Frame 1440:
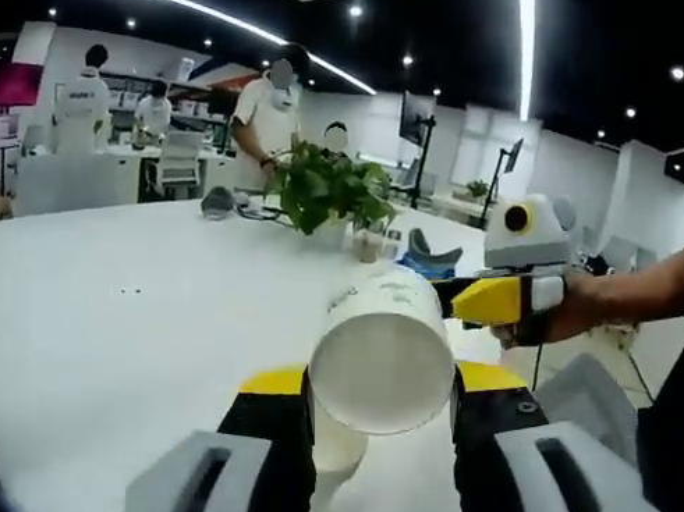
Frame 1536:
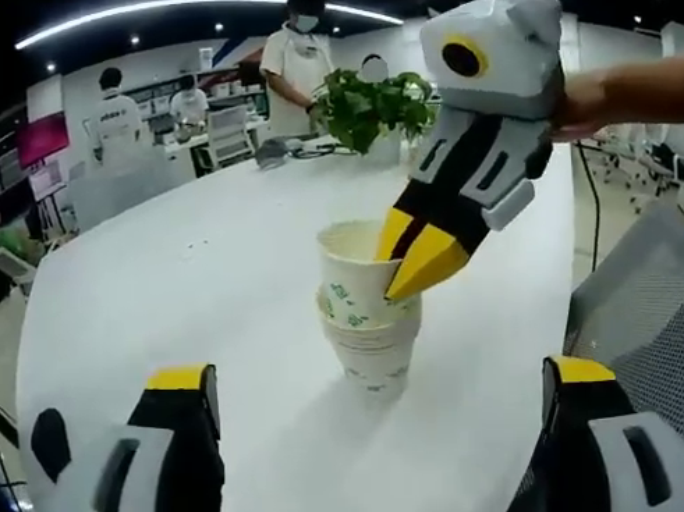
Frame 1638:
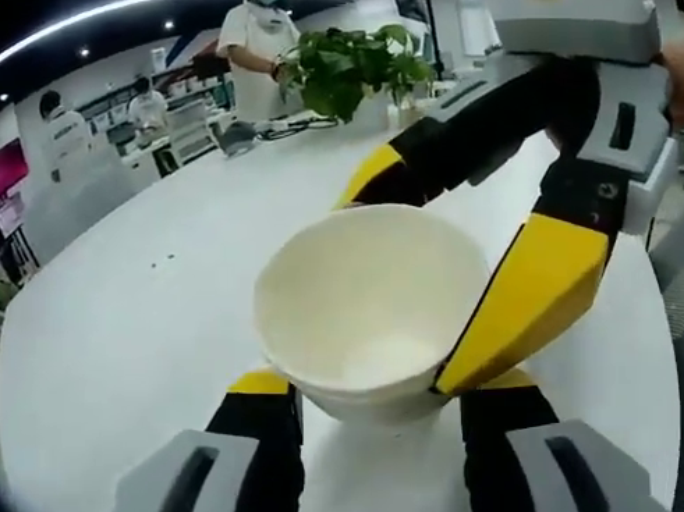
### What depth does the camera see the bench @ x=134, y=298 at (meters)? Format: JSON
{"answer_m": 0.34}

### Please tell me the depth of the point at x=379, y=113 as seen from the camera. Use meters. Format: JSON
{"answer_m": 0.70}

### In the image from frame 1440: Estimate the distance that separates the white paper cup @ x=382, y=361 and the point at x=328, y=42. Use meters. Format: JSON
{"answer_m": 5.19}

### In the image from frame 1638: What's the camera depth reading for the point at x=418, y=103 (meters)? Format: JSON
{"answer_m": 0.65}

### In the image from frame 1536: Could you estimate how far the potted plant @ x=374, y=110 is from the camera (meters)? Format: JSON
{"answer_m": 0.72}

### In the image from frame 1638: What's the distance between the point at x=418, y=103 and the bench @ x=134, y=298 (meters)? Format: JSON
{"answer_m": 0.73}

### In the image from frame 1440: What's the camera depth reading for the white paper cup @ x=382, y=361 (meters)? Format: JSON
{"answer_m": 0.09}

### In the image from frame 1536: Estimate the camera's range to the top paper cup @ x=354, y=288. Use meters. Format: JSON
{"answer_m": 0.17}

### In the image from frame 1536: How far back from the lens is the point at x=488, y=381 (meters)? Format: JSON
{"answer_m": 0.23}

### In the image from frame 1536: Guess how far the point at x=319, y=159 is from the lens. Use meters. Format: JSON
{"answer_m": 1.03}

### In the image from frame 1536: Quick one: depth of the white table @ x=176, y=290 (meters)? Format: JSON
{"answer_m": 0.43}

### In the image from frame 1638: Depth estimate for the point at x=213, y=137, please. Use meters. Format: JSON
{"answer_m": 2.63}

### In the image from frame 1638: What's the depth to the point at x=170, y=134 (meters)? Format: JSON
{"answer_m": 2.27}

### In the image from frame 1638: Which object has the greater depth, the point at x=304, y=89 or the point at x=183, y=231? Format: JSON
{"answer": "point at x=304, y=89"}

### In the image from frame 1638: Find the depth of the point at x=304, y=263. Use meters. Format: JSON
{"answer_m": 0.10}

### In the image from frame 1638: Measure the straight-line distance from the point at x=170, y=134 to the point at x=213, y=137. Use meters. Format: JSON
{"answer_m": 0.49}

